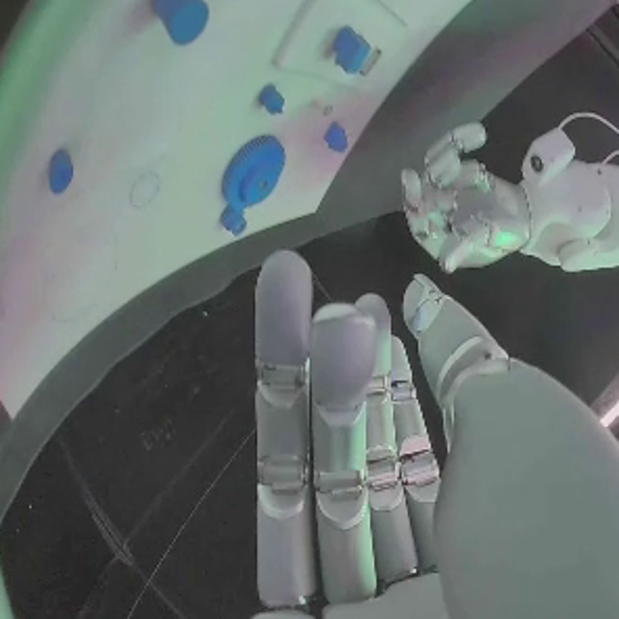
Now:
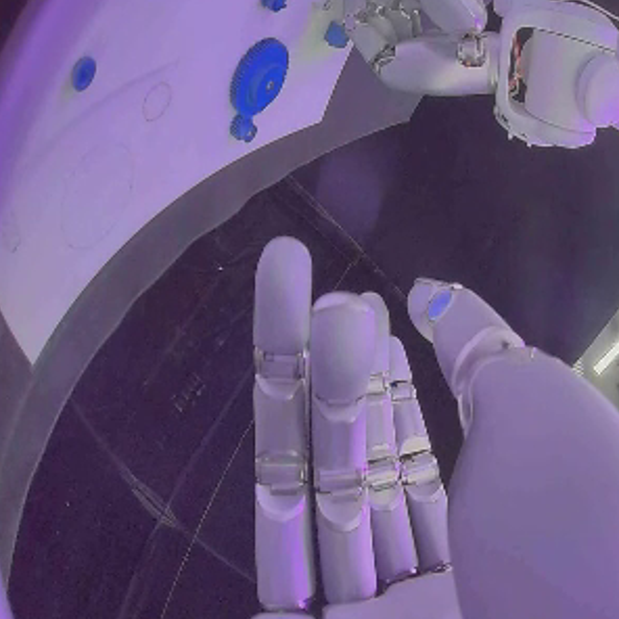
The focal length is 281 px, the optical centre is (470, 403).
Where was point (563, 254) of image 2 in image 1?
[541, 349]
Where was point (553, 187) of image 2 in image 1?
[535, 284]
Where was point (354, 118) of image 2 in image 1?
[349, 206]
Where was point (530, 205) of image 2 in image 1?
[512, 301]
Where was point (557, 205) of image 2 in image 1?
[538, 303]
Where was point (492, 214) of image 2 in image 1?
[475, 305]
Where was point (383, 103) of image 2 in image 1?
[379, 192]
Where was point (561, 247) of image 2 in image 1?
[539, 343]
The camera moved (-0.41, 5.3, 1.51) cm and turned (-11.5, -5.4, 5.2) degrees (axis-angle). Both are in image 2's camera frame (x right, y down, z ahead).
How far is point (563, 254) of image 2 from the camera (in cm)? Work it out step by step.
Match in image 1: (541, 349)
Lens distortion: too large to triangulate
Estimated depth ≈ 107.5 cm
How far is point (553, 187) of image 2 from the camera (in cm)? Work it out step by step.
Match in image 1: (535, 284)
Lens distortion: too large to triangulate
Estimated depth ≈ 92.9 cm
